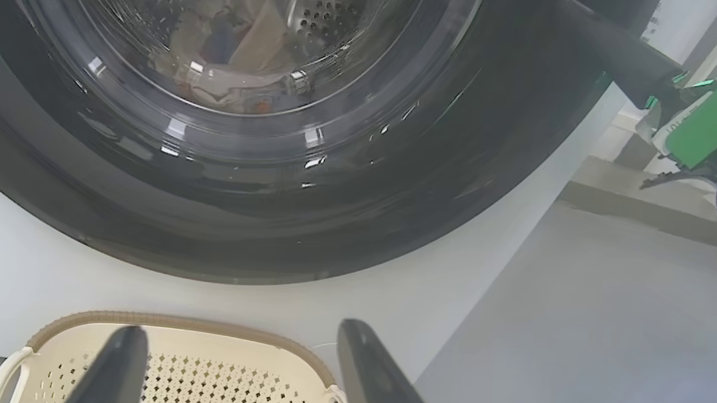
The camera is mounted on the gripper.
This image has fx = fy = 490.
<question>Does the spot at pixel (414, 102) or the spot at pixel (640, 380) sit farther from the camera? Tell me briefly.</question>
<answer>The spot at pixel (640, 380).</answer>
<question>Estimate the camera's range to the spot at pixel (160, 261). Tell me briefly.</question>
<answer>About 34.9 centimetres from the camera.</answer>
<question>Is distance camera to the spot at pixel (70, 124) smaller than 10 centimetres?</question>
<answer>No.</answer>
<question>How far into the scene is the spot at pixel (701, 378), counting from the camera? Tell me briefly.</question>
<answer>That's 93.9 centimetres.</answer>
